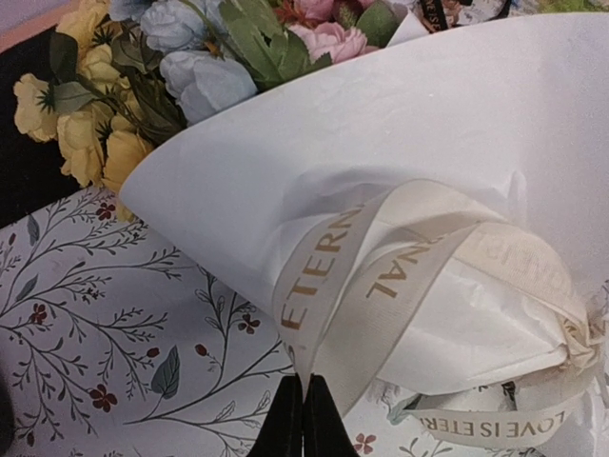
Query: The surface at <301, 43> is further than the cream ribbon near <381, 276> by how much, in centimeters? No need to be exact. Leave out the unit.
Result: 4
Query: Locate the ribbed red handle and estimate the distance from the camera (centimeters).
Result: not in this picture
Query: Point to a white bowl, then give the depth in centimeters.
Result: no white bowl in view
